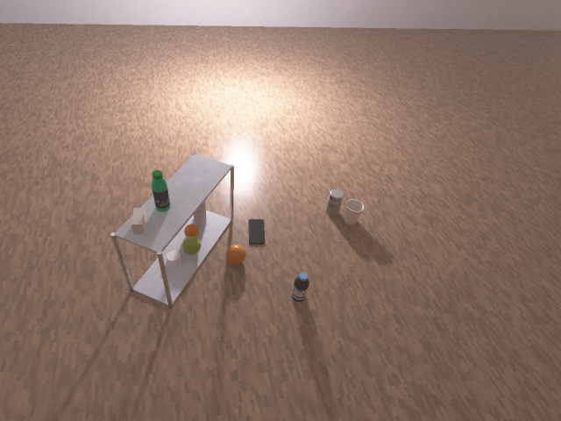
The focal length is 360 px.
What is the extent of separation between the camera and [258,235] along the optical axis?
5.202ft

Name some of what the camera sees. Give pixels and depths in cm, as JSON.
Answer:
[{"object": "phone", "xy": [256, 231], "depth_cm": 159.9}, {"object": "bottle", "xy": [160, 192], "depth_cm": 114.6}, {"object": "can", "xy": [201, 216], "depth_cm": 153.6}, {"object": "block", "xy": [138, 221], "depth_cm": 110.5}]

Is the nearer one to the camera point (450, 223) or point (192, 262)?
point (192, 262)

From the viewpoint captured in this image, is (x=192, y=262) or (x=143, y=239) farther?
(x=192, y=262)

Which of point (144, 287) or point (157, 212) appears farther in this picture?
point (144, 287)

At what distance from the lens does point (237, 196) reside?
5.778ft

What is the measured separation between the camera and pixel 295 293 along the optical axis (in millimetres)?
1346

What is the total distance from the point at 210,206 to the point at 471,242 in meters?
1.248

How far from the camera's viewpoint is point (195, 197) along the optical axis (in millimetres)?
1272

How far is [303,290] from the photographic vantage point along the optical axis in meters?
1.324

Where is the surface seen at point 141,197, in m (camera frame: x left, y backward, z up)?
(0.655, -1.689, 0.060)

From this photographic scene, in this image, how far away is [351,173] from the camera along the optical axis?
1993 mm

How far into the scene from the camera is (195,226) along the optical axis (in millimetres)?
1509

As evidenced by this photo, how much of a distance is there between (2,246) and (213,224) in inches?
32.56

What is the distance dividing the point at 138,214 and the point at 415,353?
3.497ft

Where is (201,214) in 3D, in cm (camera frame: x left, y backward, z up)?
(33.9, -152.9, -1.7)

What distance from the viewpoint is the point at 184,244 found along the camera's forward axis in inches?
56.40

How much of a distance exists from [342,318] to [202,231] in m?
0.691
